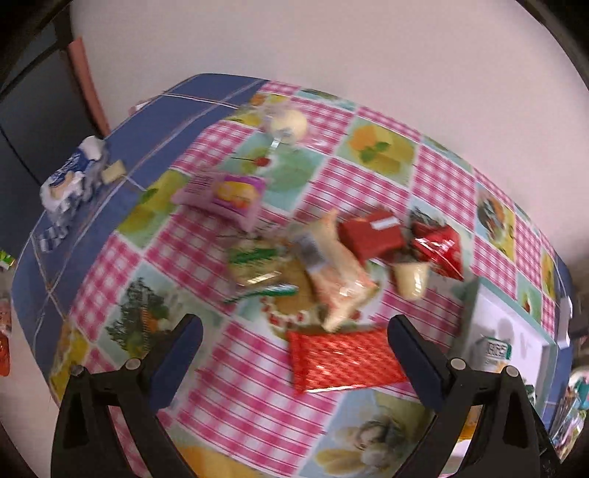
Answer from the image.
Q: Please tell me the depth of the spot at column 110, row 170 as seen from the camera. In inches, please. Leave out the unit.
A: 10.0
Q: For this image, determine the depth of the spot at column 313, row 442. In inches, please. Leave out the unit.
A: 6.0
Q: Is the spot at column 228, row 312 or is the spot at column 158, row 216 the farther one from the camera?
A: spot at column 158, row 216
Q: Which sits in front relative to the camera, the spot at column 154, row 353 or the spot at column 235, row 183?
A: spot at column 154, row 353
